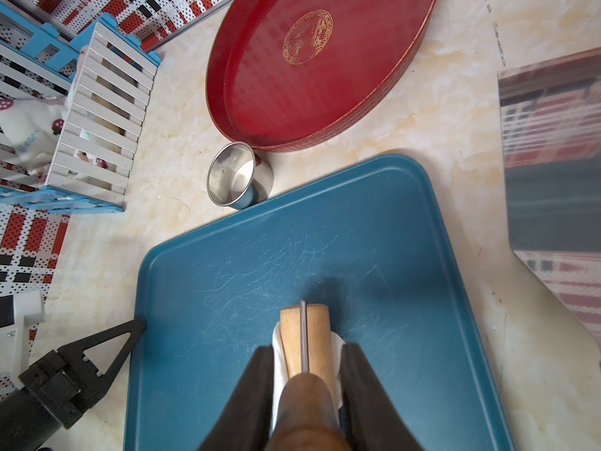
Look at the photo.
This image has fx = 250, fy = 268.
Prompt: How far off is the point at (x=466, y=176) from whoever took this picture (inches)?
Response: around 7.3 in

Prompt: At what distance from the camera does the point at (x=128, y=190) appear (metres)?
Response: around 0.420 m

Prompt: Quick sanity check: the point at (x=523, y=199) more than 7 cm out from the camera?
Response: yes

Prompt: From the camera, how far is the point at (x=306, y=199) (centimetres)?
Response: around 24.5 cm

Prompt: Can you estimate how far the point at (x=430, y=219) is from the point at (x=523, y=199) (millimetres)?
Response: around 58 mm

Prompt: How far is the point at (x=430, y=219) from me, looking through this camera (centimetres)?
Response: around 18.8 cm

